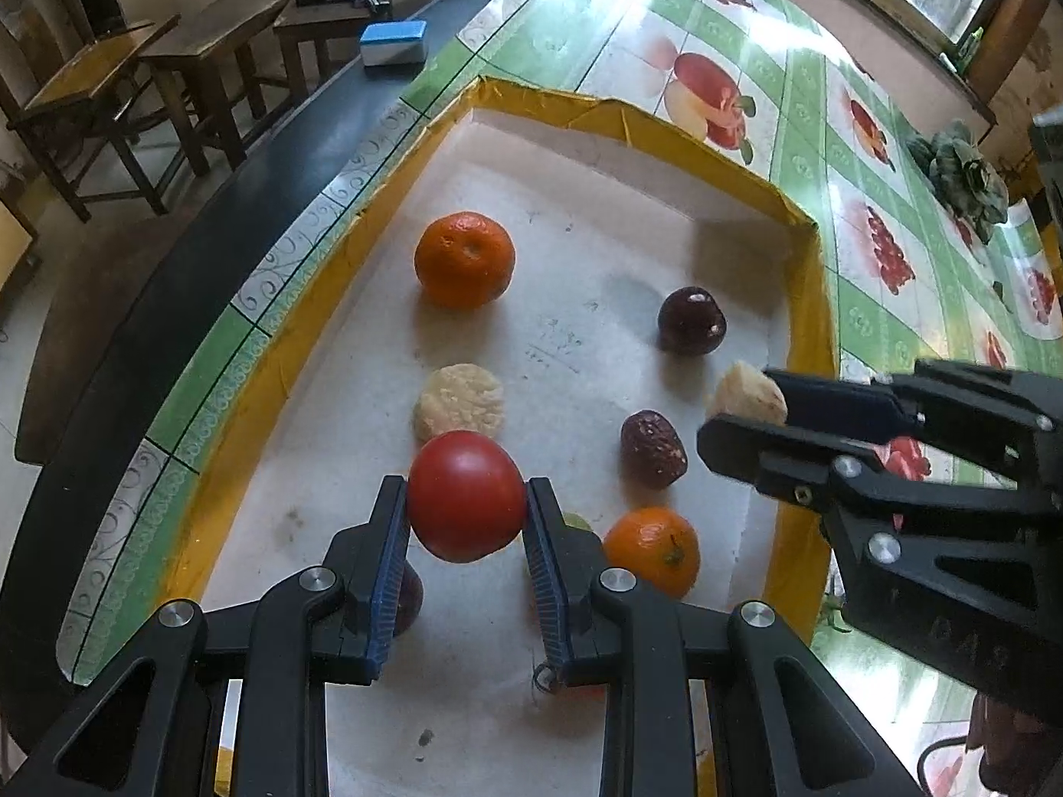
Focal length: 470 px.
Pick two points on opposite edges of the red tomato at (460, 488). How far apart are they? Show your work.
True span ≈ 3.2 cm
Edge pixels: (436, 435), (491, 553)
Span in the image = √((491 - 436)² + (553 - 435)²) = 130 px
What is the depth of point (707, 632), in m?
0.067
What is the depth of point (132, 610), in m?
0.118
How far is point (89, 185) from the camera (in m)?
1.114
